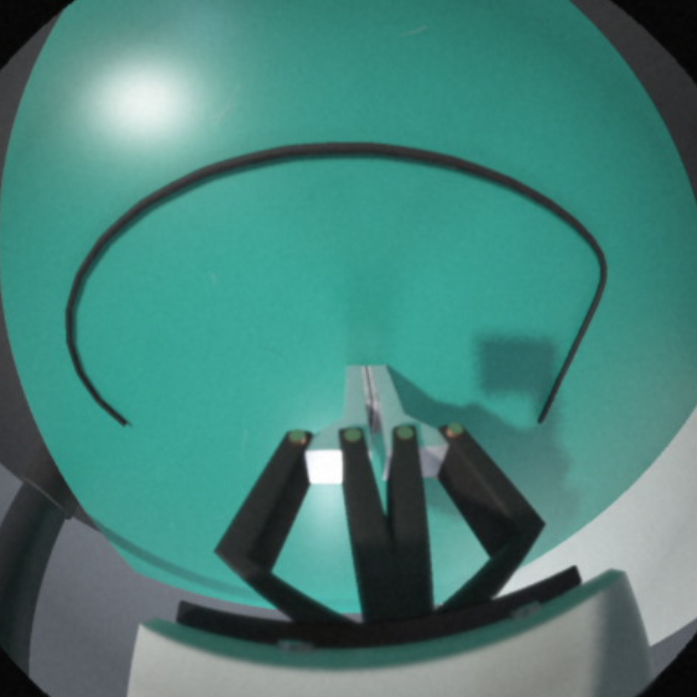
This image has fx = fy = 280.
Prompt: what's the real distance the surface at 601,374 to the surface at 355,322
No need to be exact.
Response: 164 mm

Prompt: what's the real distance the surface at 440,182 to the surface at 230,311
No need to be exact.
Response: 85 mm

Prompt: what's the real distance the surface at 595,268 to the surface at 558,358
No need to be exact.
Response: 50 mm

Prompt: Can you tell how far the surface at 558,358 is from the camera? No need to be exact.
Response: 116 mm

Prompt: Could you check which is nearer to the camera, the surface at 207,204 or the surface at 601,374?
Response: The surface at 207,204

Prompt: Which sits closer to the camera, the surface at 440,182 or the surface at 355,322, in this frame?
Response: The surface at 440,182

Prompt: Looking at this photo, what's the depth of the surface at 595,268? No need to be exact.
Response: 93 mm

